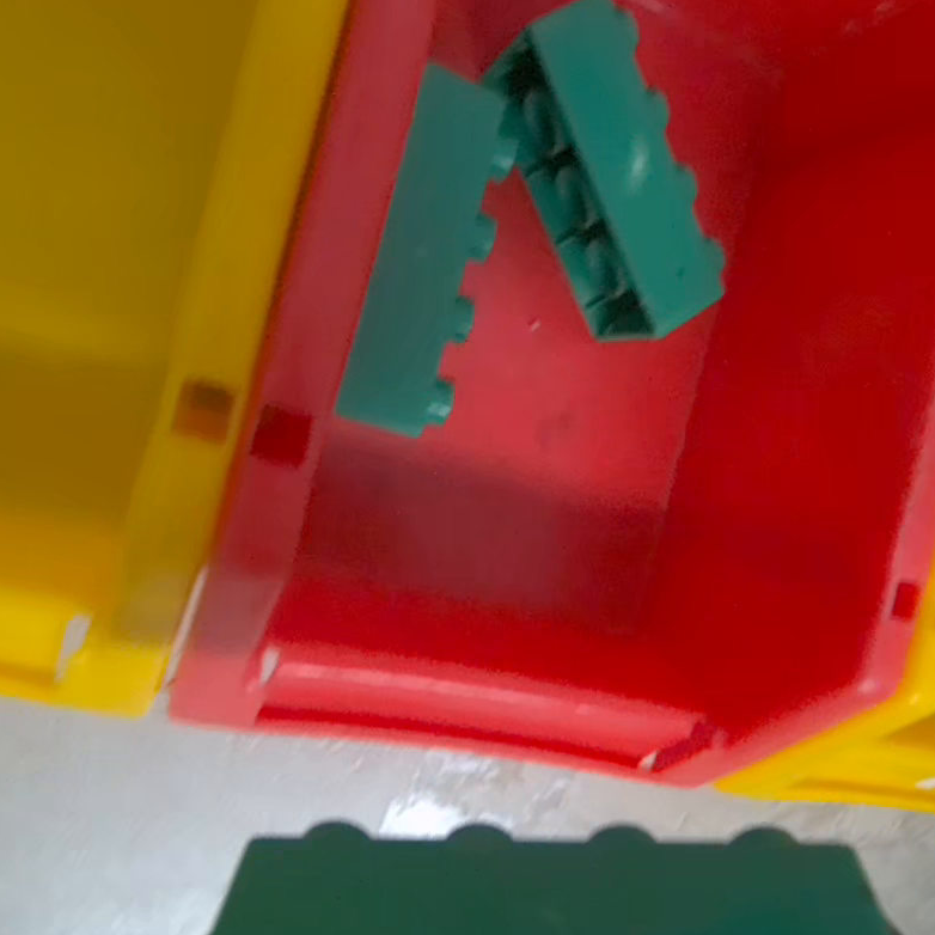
Query: The green studded plastic brick seen at [609, 184] width?
Result: ~3.0 cm
Query: Range to the green lego seen at [393, 393]?
Result: ~15.0 cm
